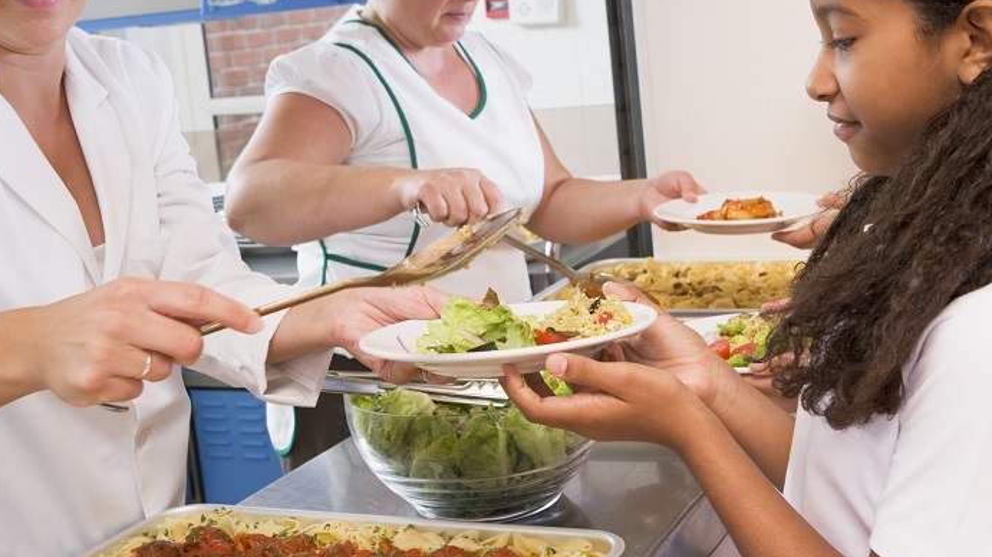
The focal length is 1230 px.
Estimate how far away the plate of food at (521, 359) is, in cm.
131.6
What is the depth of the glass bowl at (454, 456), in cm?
151.2
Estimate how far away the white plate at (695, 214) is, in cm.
243.2
